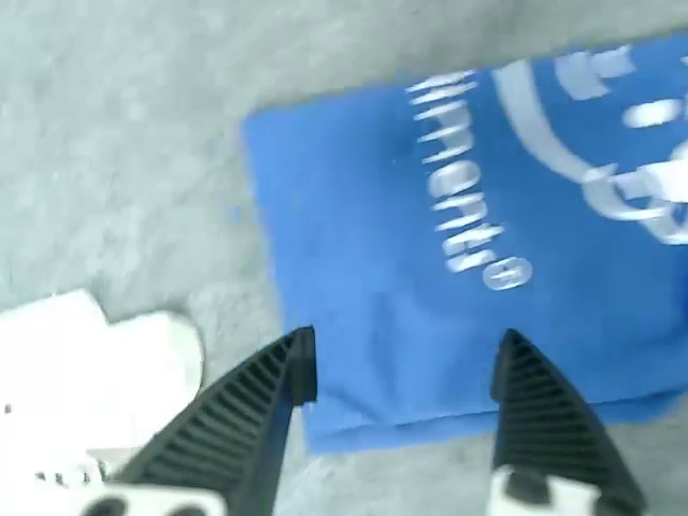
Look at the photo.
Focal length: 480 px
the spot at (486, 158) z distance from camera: 20 centimetres.
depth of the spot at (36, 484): 19 centimetres.
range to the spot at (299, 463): 22 centimetres.
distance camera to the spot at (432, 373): 21 centimetres.
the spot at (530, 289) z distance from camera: 20 centimetres.
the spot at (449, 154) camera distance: 20 centimetres.
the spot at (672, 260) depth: 19 centimetres.
